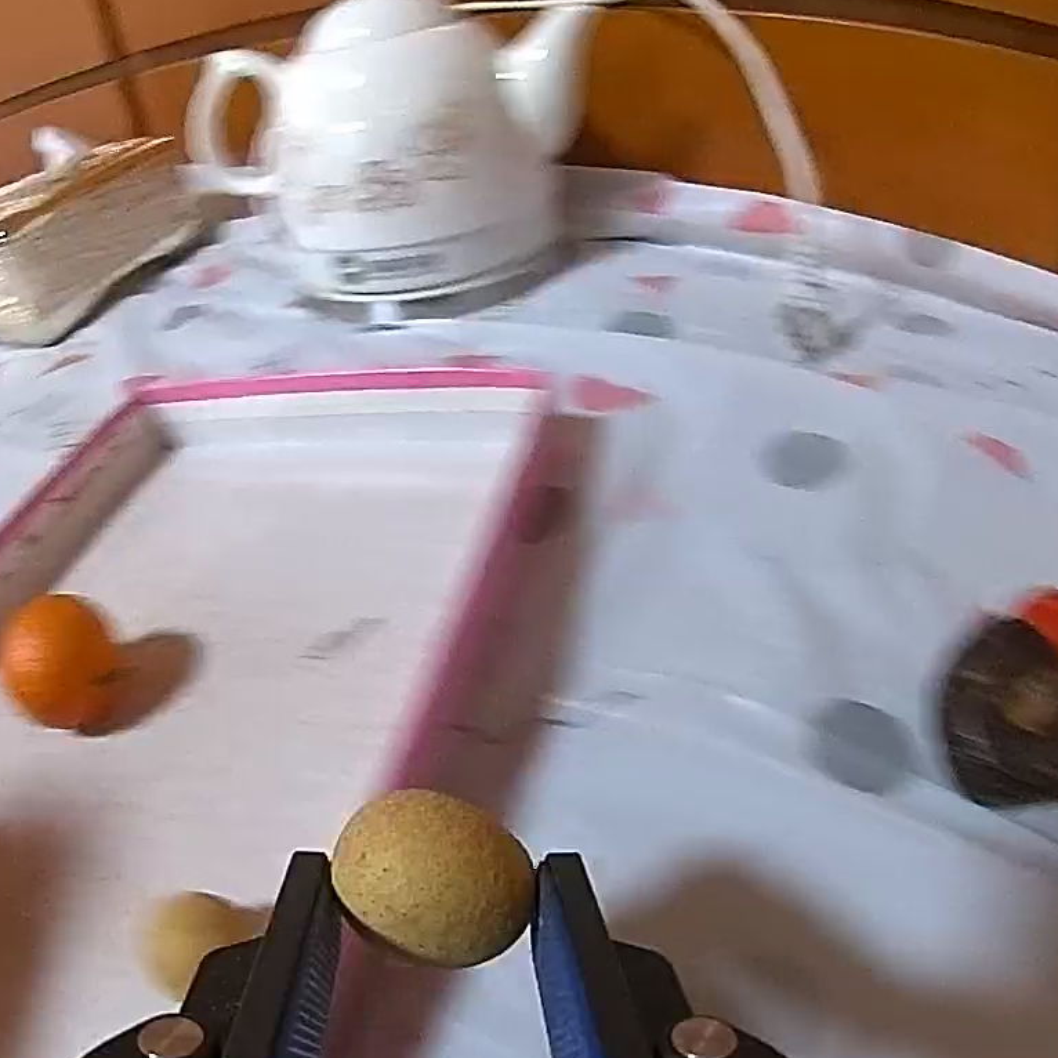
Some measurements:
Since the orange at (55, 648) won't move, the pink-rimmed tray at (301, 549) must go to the left in the image to meet it.
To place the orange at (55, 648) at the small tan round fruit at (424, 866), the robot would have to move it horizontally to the right in the image.
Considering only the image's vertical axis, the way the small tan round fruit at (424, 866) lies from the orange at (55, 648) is down.
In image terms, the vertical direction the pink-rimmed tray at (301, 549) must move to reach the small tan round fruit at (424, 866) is down.
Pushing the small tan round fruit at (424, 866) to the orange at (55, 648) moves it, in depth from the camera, farther
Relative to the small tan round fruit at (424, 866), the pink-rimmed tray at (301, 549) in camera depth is farther.
